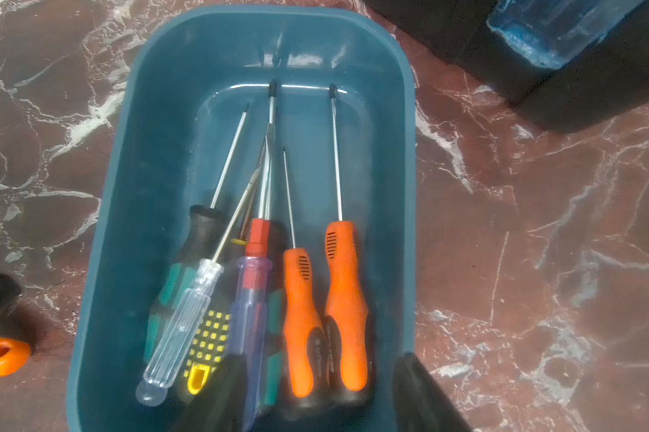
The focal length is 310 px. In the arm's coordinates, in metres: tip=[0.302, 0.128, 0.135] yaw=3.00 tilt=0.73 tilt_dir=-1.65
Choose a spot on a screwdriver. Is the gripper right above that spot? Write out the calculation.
Screwdriver: at (348, 325)
Going straight down, the gripper lands at: (328, 326)
Gap right in the image ≈ 0.012 m
Gap up in the image ≈ 0.002 m
Image right, in the arm's axes = (cos(yaw), sin(yaw)) = (cos(3.00), sin(3.00)) = (-0.990, 0.141)
Image up, in the arm's axes = (-sin(yaw), cos(yaw)) = (-0.141, -0.990)
Move = gap right · image right + gap up · image up = 0.012 · (-0.990, 0.141) + 0.002 · (-0.141, -0.990) = (-0.012, 0.000) m
Goal = tip + move = (0.302, 0.128) + (-0.012, 0.000) = (0.290, 0.128) m
Distance to move = √((-0.012)² + 0.000²) = 0.012 m
Lined up (within 0.02 m)? 0.012 < 0.02, so yes
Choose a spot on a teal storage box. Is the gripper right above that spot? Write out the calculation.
Teal storage box: at (209, 62)
Going straight down, the gripper lands at: (328, 326)
Gap right in the image ≈ -0.083 m
Gap up in the image ≈ 0.162 m
Image right, in the arm's axes = (cos(yaw), sin(yaw)) = (cos(3.00), sin(3.00)) = (-0.990, 0.141)
Image up, in the arm's axes = (-sin(yaw), cos(yaw)) = (-0.141, -0.990)
Move = gap right · image right + gap up · image up = -0.083 · (-0.990, 0.141) + 0.162 · (-0.141, -0.990) = (0.059, -0.172) m
Goal = tip + move = (0.302, 0.128) + (0.059, -0.172) = (0.361, -0.044) m
Distance to move = √(0.059² + (-0.172)²) = 0.182 m
Lined up (within 0.02 m)? 0.182 ≥ 0.02, so no
